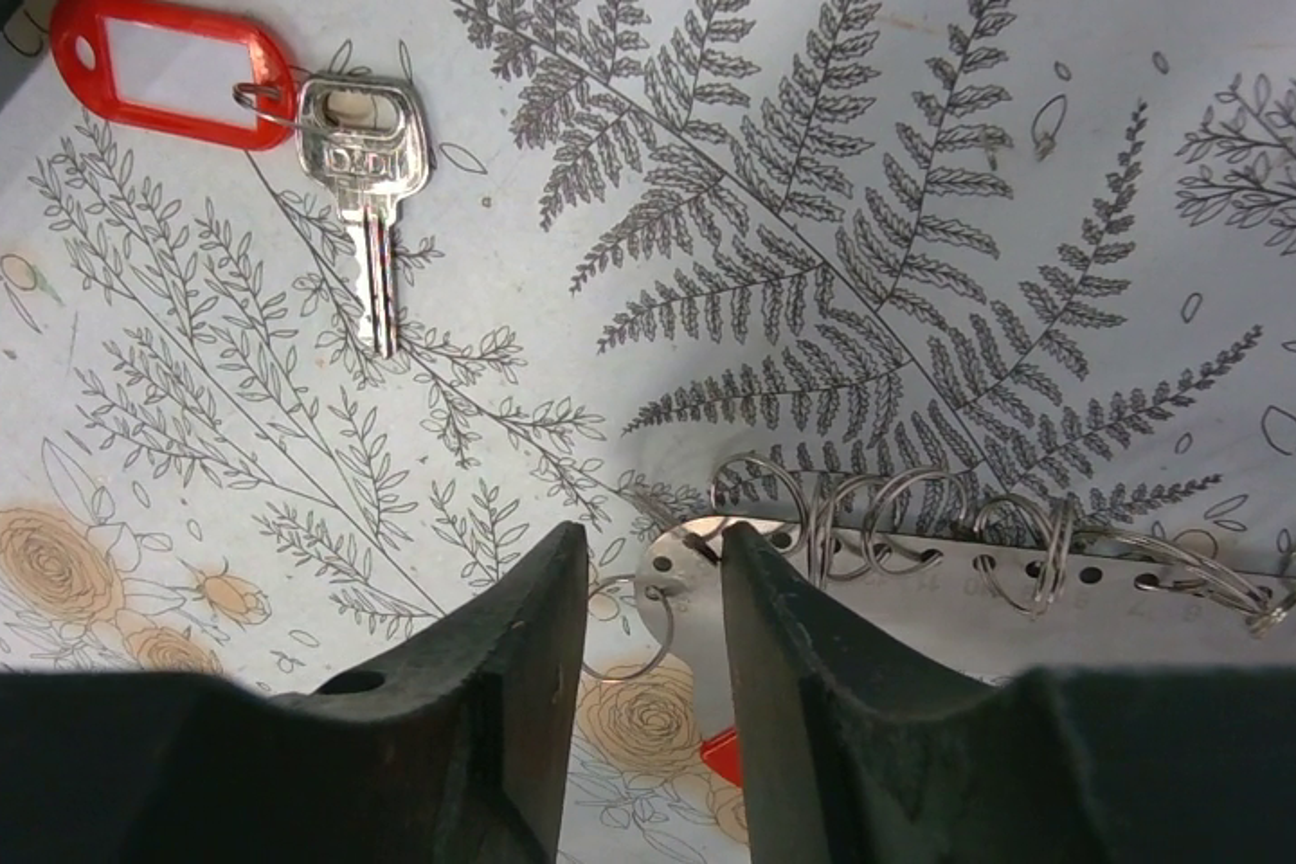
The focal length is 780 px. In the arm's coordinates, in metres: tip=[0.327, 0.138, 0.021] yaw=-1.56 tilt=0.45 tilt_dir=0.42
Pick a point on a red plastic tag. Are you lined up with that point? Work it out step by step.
Red plastic tag: pixel (180, 44)
Where the gripper would land: (669, 491)
Error right in the picture ≈ -0.089 m
Error up in the picture ≈ 0.086 m
Picture right, in the arm's axes = (cos(yaw), sin(yaw)) = (cos(-1.56), sin(-1.56)) = (0.011, -1.000)
Picture up, in the arm's axes = (-sin(yaw), cos(yaw)) = (1.000, 0.011)
Move = error right × picture right + error up × picture up = -0.089 × (0.011, -1.000) + 0.086 × (1.000, 0.011) = (0.085, 0.090) m
New position = tip + move = (0.327, 0.138) + (0.085, 0.090) = (0.412, 0.228) m
Distance to move = √(0.085² + 0.090²) = 0.124 m
Lined up (within 0.02 m)? 0.124 ≥ 0.02, so no
